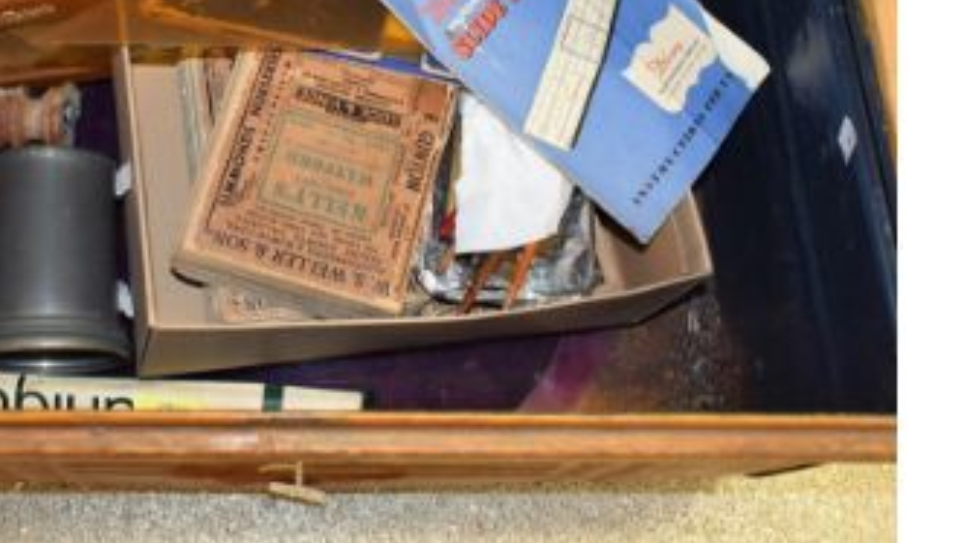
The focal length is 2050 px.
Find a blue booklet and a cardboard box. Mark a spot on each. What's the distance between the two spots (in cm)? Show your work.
Blue booklet: at (576, 42), depth ≈ 114.5 cm
Cardboard box: at (230, 346), depth ≈ 112.9 cm
Gap across the image ≈ 25.5 cm
Depth gap = 114.5 − 112.9 = 1.6 cm
Straight-line distance = √(gap across the image² + depth gap²) = √(25.5² + 1.6²) = 25.6 cm
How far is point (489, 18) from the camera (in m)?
1.134
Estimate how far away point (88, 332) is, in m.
1.141
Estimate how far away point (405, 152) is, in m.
1.139
